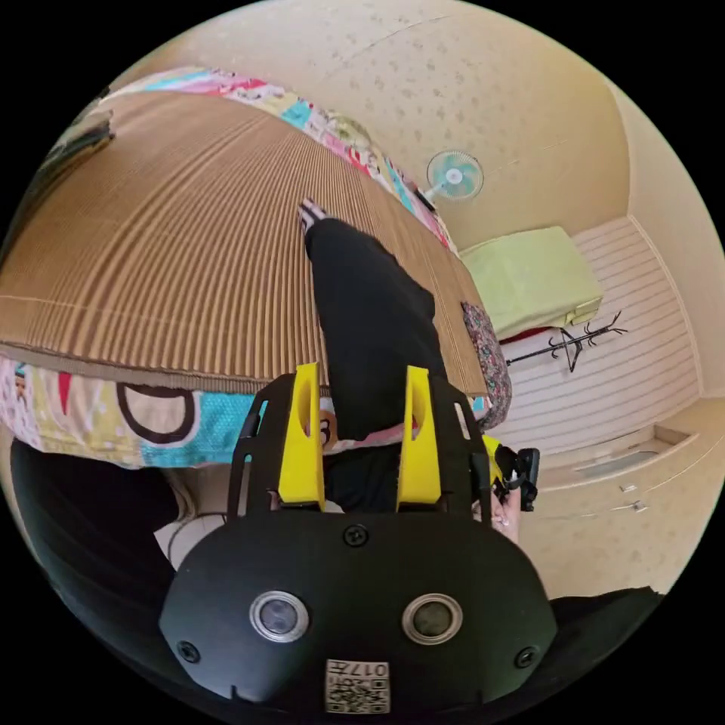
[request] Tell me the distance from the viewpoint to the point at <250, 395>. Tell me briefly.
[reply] The point at <250, 395> sits about 18.0 cm away.
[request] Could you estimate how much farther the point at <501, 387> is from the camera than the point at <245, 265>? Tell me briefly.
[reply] The point at <501, 387> sits 65.6 cm further back.
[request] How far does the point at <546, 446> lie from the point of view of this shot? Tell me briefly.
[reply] Around 182.3 cm.
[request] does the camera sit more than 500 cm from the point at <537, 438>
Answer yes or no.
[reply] No.
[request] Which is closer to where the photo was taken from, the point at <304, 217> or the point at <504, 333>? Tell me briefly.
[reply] Closer: the point at <304, 217>
